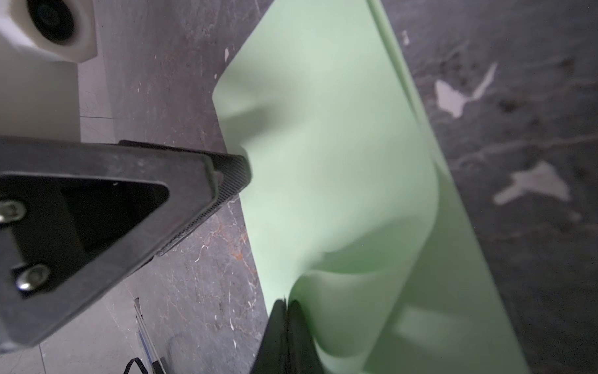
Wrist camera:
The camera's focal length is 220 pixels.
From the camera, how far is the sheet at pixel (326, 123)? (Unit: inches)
3.1 inches
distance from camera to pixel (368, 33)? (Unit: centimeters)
6.6 centimeters
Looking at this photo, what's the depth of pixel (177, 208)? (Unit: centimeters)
7.1 centimeters
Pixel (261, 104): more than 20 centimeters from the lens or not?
nope
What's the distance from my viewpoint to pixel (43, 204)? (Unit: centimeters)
7.4 centimeters
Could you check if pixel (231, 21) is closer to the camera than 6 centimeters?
nope
